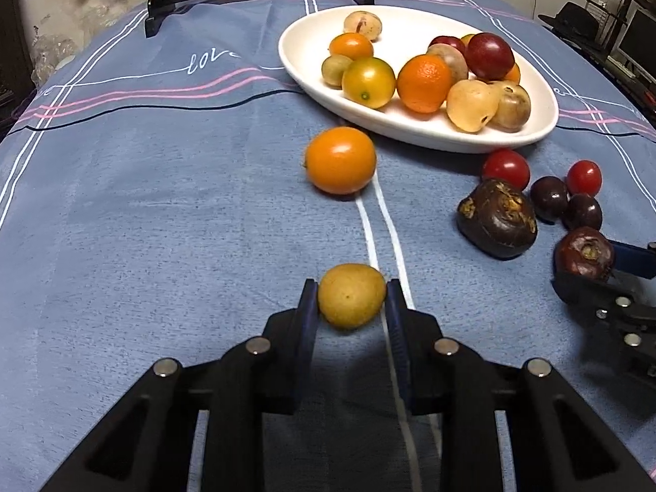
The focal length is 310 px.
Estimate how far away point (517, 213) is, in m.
0.151
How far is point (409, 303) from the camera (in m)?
0.141
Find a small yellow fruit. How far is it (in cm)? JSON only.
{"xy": [351, 302], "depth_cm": 10.8}
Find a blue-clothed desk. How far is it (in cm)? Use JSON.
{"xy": [148, 216], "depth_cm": 15.2}
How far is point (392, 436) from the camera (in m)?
0.100
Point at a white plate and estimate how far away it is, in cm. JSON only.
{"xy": [543, 110], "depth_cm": 22.5}
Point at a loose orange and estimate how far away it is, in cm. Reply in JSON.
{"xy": [341, 160], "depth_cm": 15.6}
